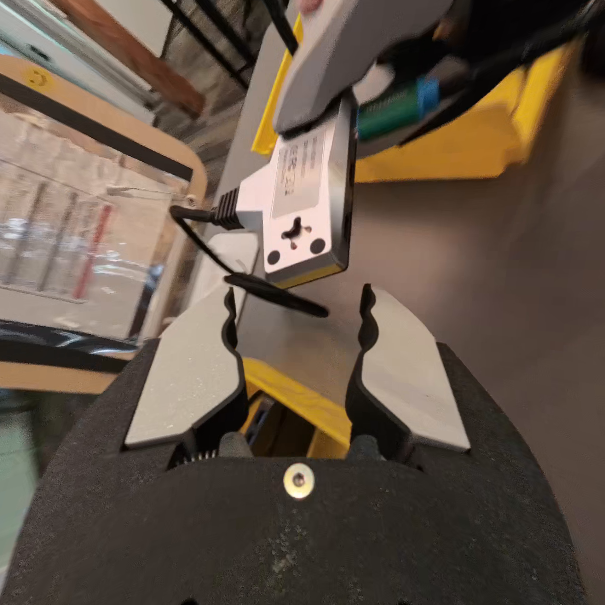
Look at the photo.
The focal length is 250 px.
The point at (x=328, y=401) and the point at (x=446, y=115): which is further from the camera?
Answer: The point at (x=328, y=401) is further away.
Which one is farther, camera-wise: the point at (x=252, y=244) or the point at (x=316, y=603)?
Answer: The point at (x=252, y=244) is the farther one.
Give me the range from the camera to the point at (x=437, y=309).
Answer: I'd estimate 26.1cm.
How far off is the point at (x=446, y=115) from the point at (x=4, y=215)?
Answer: I get 40.7cm.
